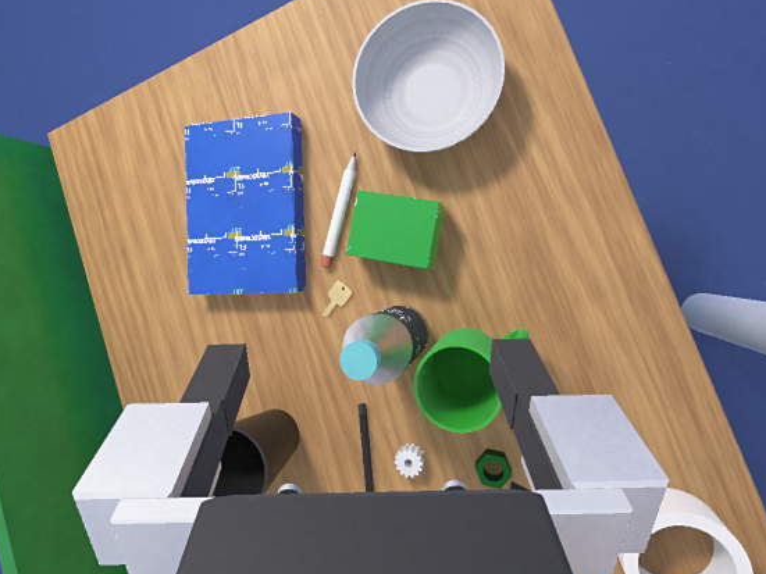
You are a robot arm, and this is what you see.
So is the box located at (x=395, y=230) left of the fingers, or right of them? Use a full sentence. Compared with the jaws, the box located at (x=395, y=230) is off to the right.
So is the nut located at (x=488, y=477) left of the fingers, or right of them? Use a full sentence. Compared with the jaws, the nut located at (x=488, y=477) is off to the right.
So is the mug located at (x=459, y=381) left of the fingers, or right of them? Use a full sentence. Compared with the jaws, the mug located at (x=459, y=381) is off to the right.
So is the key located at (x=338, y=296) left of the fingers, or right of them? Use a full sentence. Compared with the jaws, the key located at (x=338, y=296) is off to the left.
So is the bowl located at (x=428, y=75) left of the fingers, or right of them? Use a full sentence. Compared with the jaws, the bowl located at (x=428, y=75) is off to the right.
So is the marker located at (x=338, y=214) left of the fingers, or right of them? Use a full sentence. Compared with the jaws, the marker located at (x=338, y=214) is off to the left.
